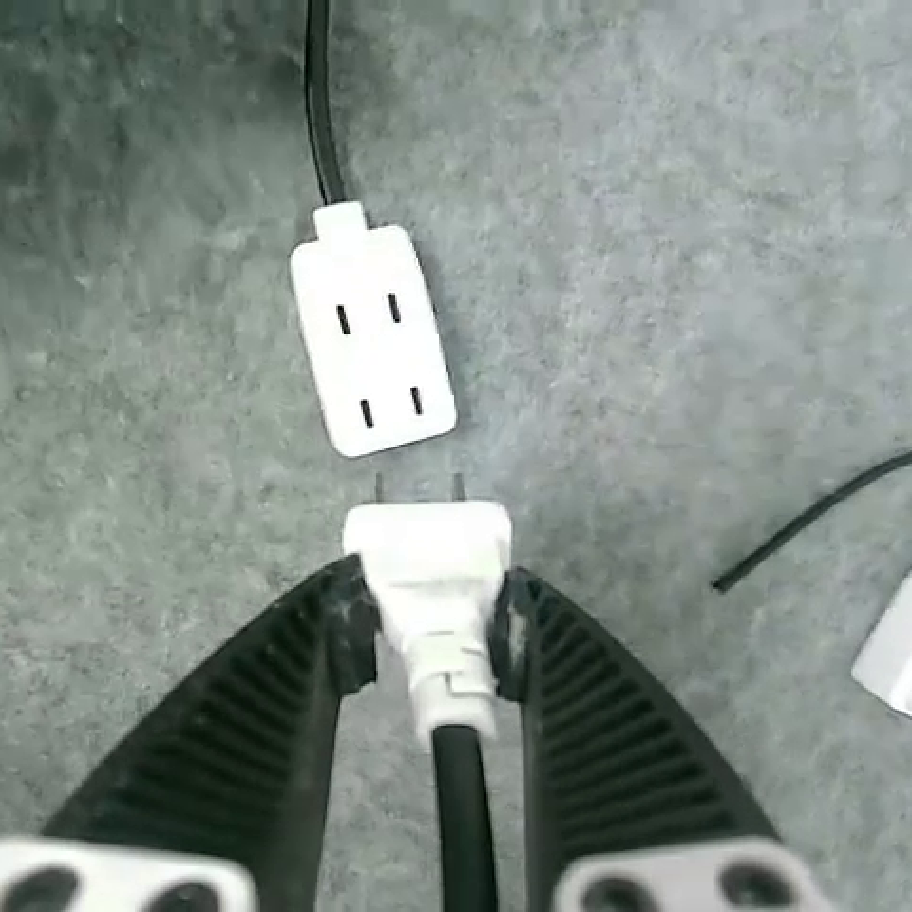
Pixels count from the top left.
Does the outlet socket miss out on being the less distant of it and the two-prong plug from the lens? Yes
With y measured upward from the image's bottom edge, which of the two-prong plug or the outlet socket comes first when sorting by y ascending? The two-prong plug
